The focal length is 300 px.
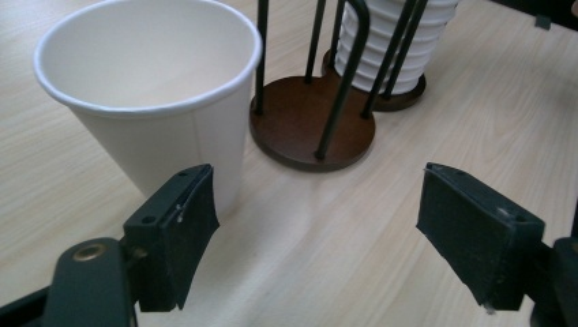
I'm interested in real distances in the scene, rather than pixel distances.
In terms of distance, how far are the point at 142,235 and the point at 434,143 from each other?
25.6cm

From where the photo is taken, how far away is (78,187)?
0.653 ft

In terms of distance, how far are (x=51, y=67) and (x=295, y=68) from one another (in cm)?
22.7

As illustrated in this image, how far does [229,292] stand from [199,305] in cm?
1.7

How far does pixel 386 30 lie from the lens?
0.760 ft

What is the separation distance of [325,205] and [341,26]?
16.6cm

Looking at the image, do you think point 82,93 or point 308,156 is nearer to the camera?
point 82,93

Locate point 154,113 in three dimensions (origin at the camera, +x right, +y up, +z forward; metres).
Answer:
(-0.045, 0.017, 0.099)

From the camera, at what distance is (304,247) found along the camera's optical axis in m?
0.19

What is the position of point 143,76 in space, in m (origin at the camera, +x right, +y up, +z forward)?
(-0.080, 0.048, 0.163)

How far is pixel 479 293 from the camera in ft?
0.23

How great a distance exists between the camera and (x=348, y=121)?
9.84 inches

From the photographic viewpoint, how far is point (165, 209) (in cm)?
7.1

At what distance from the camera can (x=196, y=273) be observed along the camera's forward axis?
174 mm

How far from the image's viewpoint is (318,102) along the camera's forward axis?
0.26 meters

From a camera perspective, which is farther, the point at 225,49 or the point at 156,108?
the point at 225,49

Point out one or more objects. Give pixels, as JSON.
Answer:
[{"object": "paper cup", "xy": [154, 102]}]

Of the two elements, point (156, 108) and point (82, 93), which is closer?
point (156, 108)
